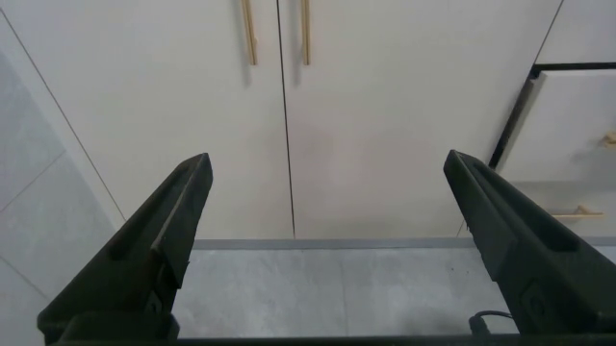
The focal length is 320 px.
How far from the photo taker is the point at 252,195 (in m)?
0.698

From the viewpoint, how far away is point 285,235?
0.790 meters

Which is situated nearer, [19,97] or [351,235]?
[19,97]

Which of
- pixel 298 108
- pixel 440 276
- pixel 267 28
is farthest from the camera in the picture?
pixel 440 276

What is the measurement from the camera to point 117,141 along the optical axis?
603 millimetres

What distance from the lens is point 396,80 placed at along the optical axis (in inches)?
20.88

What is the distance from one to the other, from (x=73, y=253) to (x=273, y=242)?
462 millimetres

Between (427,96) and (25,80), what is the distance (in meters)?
0.696

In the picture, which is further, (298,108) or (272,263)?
(272,263)

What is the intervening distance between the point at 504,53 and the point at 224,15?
0.445m

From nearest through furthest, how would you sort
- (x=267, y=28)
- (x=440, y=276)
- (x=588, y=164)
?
(x=267, y=28)
(x=588, y=164)
(x=440, y=276)

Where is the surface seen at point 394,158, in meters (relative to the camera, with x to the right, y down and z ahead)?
(0.170, -0.036, 0.637)

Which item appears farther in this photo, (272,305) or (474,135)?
(272,305)

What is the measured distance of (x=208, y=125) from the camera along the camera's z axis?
0.583 meters

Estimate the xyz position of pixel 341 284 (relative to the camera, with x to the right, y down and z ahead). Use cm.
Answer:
(8.1, 28.8, 82.6)

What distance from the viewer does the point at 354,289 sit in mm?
815

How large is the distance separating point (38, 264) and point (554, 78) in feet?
3.197

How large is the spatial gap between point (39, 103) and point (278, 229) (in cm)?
53.4

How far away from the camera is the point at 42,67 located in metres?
0.511

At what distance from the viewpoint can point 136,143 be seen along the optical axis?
0.606m

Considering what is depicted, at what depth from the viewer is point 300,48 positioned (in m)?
0.494

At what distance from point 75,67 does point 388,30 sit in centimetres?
51.3

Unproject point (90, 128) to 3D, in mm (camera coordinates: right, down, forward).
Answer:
(-416, -90, 584)
